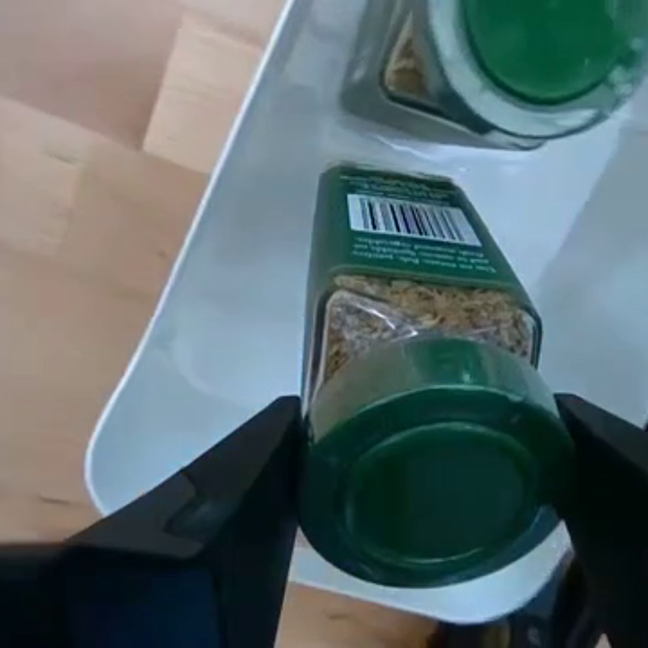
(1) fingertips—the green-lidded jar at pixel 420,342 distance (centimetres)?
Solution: 2.2 centimetres.
